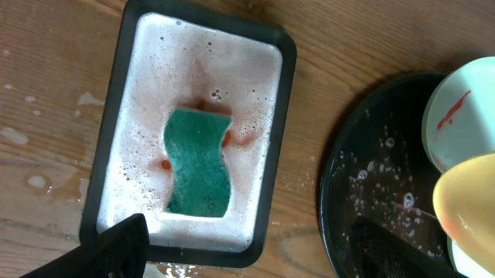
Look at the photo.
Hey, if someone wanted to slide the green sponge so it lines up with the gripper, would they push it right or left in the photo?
right

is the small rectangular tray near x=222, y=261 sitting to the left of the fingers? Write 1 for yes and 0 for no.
1

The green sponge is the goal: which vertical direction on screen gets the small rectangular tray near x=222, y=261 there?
up

